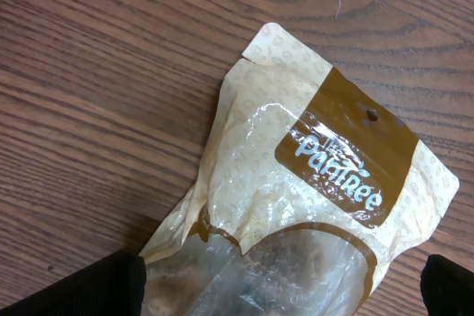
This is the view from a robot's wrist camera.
Only counting the approach direction, the packet at (322, 191) is forward of the fingertip plane by 6.0 centimeters.
The left-right offset of the packet at (322, 191) with respect to the end effector is 2.2 centimeters right.
